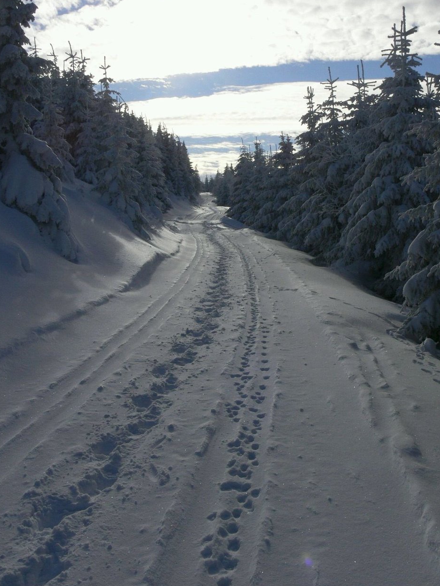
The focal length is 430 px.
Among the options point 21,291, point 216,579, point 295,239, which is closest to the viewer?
point 216,579

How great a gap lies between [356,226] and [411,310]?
6.45 metres

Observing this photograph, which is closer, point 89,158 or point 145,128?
point 89,158

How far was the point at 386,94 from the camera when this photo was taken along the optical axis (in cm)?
1705

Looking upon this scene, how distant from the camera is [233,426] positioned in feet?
19.7

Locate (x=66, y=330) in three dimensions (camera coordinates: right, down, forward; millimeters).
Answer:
(-3384, 821, 9543)

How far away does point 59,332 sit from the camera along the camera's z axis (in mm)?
9357

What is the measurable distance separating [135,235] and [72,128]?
51.8ft

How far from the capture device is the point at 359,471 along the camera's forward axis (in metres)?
4.99

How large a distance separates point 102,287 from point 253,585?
10806 mm

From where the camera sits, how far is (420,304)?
1072 cm

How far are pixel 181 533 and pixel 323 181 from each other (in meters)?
24.6

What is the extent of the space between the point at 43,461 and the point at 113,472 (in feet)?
2.84

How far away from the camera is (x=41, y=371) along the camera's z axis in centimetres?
762

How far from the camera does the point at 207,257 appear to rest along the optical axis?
22.8 m

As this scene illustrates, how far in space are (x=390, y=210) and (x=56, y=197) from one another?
12.6m

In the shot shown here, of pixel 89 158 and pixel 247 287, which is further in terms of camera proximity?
pixel 89 158

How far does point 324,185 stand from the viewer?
2597 cm

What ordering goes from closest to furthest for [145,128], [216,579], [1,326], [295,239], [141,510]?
[216,579], [141,510], [1,326], [295,239], [145,128]

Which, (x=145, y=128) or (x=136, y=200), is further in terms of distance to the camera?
(x=145, y=128)

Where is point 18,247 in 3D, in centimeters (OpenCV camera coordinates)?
(-573, -131, 1223)

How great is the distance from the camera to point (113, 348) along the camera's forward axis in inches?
346

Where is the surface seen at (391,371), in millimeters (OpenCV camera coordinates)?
(3142, 1432, 7882)
